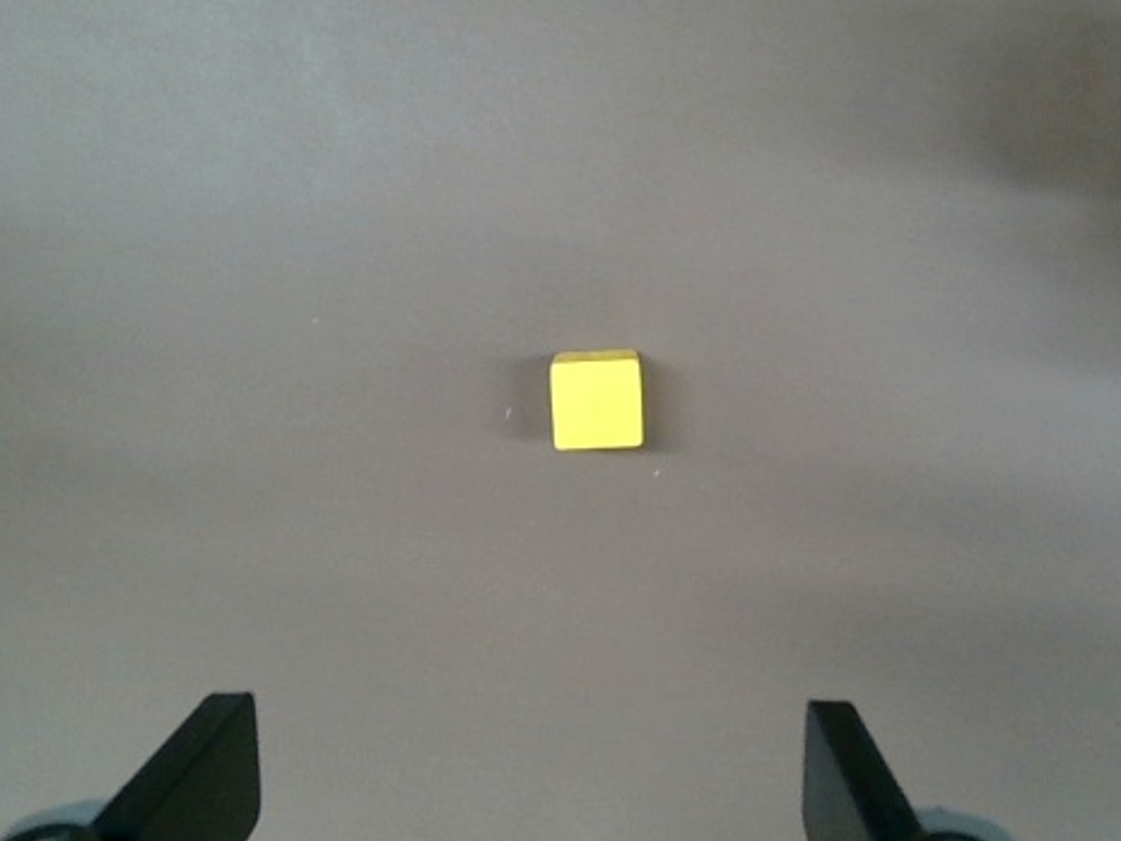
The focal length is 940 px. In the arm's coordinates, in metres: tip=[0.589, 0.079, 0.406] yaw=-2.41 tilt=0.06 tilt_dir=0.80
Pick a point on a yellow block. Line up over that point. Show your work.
Yellow block: at (599, 386)
Spot straight below the gripper: (615, 413)
Offset right in the picture: about -0.009 m
Offset up in the picture: about 0.014 m
Picture right, in the arm's axes = (cos(yaw), sin(yaw)) = (cos(-2.41), sin(-2.41)) = (-0.744, -0.668)
Picture up, in the arm's axes = (-sin(yaw), cos(yaw)) = (0.668, -0.744)
Move = offset right * picture right + offset up * picture up = -0.009 * (-0.744, -0.668) + 0.014 * (0.668, -0.744) = (0.016, -0.004) m
Goal = tip + move = (0.589, 0.079) + (0.016, -0.004) = (0.605, 0.075) m
Distance to move = sqrt(0.016^2 + (-0.004)^2) = 0.016 m
Lined up already (within 0.02 m)? 0.016 < 0.02, so yes
